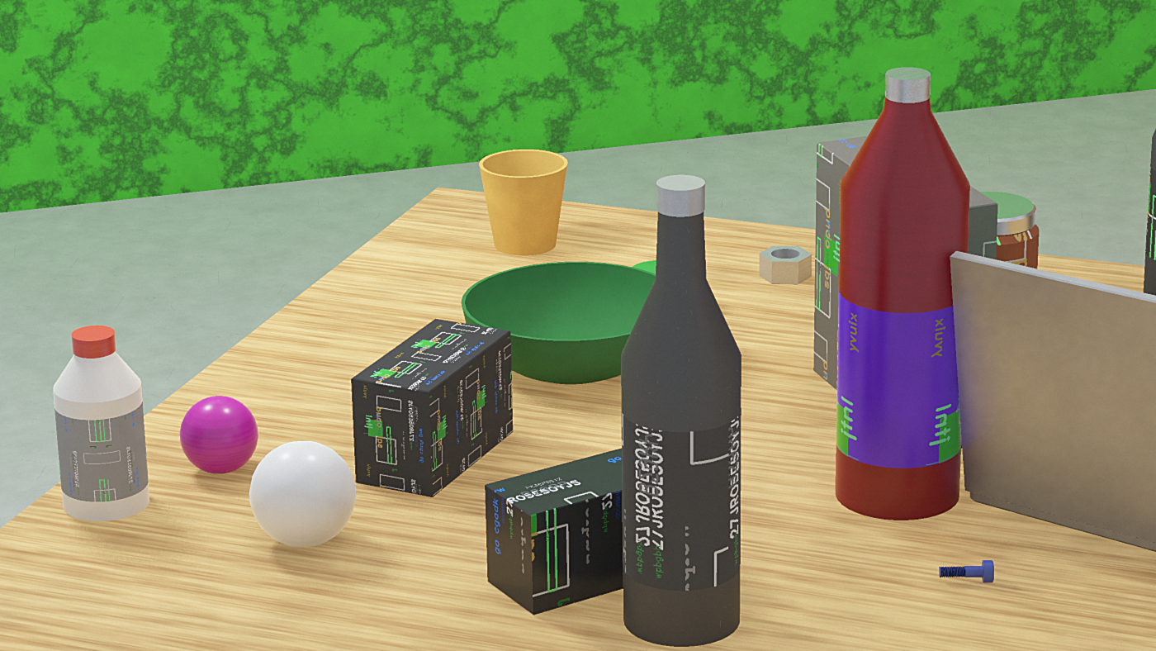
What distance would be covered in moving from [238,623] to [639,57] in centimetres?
351.9

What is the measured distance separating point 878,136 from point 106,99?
10.794 feet

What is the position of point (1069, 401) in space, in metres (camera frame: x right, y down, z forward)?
(0.332, 0.051, 2.048)

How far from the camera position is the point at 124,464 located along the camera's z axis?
2.127 m

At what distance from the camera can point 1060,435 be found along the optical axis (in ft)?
6.781

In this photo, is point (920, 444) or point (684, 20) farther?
point (684, 20)

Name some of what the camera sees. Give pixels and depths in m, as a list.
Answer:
- cup (523,199): 2.600 m
- bottle (900,312): 2.061 m

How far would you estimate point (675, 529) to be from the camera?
1916 mm

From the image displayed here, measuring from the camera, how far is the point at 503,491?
1999mm

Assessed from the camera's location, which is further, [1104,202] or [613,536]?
[1104,202]

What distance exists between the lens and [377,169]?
5.356 meters

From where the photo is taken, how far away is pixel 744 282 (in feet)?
8.398

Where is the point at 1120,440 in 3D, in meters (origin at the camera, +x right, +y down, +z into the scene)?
(0.364, 0.077, 2.037)

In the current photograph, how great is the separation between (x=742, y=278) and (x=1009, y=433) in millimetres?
512

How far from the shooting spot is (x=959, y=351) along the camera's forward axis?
2.087 m

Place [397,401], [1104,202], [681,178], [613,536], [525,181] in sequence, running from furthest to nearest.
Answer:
[1104,202]
[525,181]
[397,401]
[613,536]
[681,178]

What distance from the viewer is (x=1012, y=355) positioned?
2.059 meters

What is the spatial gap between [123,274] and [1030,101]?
1.796 meters
